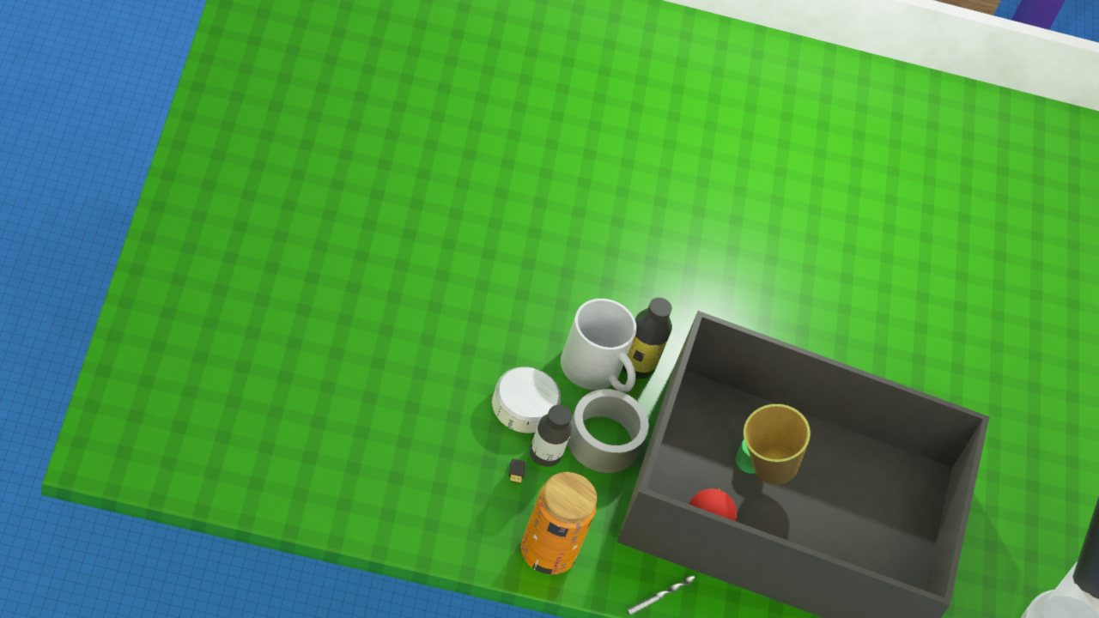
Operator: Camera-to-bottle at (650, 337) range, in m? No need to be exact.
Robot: around 3.0 m
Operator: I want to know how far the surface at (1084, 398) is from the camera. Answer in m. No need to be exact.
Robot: around 3.2 m
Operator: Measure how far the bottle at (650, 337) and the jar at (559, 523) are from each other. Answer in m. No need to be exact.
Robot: around 0.3 m
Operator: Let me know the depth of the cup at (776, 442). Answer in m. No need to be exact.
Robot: around 3.0 m
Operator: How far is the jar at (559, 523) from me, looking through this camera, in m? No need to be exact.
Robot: around 2.8 m
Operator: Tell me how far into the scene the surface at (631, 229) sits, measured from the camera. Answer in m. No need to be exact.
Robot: around 3.2 m
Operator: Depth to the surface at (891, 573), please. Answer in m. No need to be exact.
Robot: around 3.0 m
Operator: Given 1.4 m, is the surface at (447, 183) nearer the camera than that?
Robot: no
